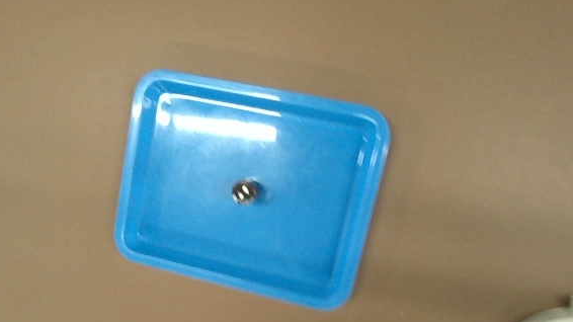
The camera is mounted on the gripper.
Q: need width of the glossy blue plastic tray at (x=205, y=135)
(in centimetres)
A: 33.6 cm
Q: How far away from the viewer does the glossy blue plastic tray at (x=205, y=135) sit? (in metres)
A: 0.538 m
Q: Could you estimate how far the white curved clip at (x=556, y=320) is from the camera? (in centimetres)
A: 47.8 cm
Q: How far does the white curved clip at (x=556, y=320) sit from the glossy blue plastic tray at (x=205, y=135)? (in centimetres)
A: 50.2 cm
